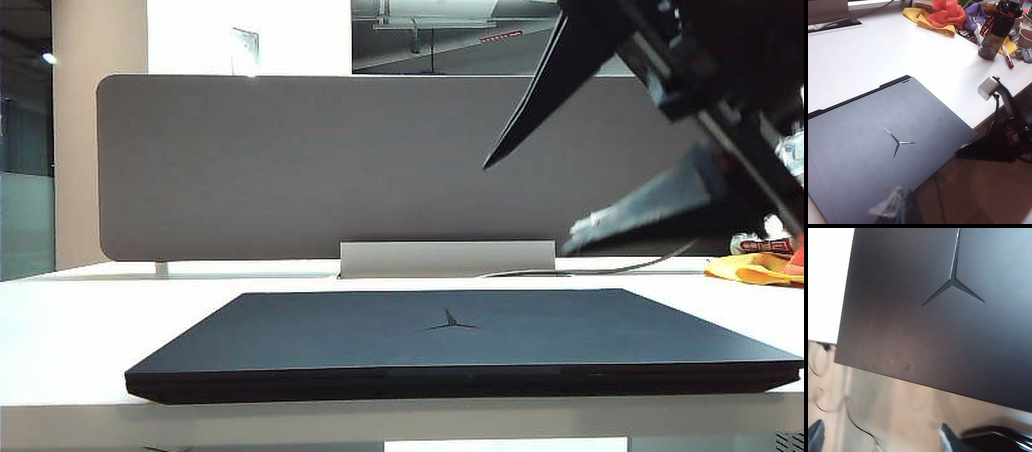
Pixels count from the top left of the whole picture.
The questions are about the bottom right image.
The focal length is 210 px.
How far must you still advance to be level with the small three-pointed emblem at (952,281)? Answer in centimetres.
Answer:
13.0 centimetres.
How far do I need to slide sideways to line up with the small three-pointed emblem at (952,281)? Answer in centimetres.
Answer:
Right by 5.2 centimetres.
